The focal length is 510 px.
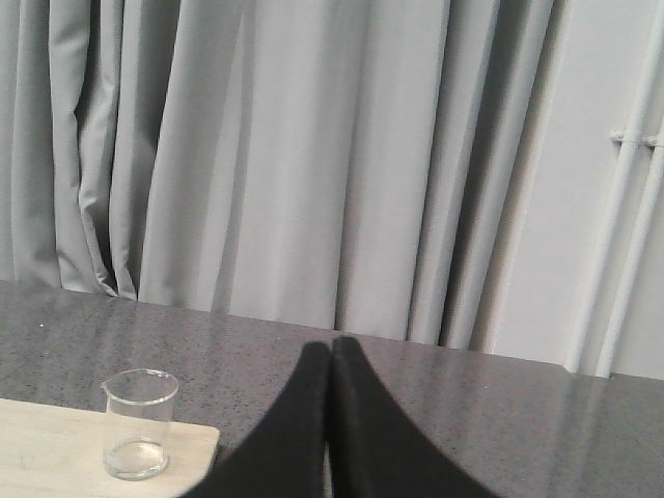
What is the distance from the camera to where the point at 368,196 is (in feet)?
2.479

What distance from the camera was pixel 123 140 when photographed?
2.284 ft

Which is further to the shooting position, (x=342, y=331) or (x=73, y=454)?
(x=342, y=331)

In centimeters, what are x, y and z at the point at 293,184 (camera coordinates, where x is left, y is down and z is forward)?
(6.1, -7.8, 73.0)

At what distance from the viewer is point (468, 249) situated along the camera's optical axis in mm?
761

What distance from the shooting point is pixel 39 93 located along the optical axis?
0.692 metres

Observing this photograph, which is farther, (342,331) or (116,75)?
(342,331)

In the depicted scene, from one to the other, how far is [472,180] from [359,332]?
0.286 m

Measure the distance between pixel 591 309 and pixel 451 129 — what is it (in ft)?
1.104

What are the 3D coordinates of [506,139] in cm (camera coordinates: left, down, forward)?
(-24.3, -14.0, 72.3)

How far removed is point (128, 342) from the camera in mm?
611

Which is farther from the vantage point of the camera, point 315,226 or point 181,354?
point 315,226

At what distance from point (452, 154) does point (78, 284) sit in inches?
22.77

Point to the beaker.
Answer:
(138,423)

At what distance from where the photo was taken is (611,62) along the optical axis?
0.701m

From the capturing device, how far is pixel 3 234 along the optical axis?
0.733 metres

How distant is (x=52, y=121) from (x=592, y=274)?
2.615 feet

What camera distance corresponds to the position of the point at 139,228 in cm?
73.9
